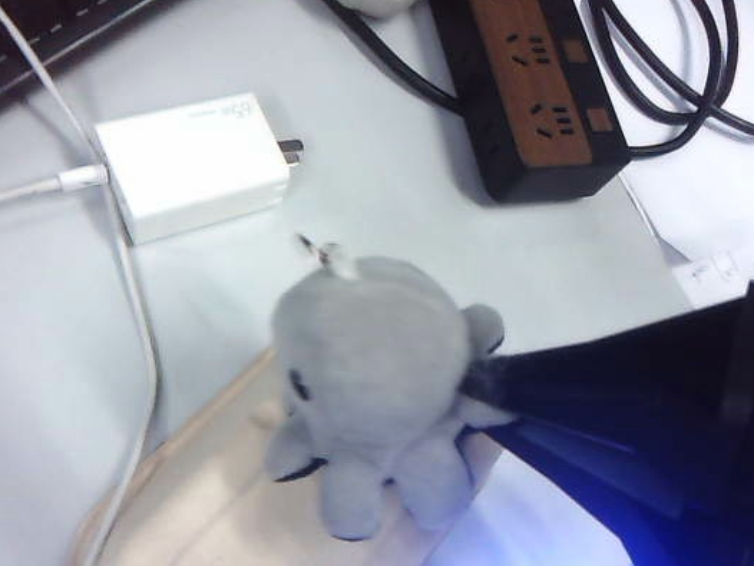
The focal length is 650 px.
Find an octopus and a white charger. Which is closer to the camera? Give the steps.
Octopus: at (373, 370), depth ≈ 17.4 cm
White charger: at (201, 159), depth ≈ 26.5 cm
Compare the depths: 17.4 < 26.5
Closer: octopus
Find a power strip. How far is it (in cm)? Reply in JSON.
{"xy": [529, 98], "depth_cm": 32.7}
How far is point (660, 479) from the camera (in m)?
0.162
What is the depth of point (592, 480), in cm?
17.5
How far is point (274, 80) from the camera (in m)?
0.323
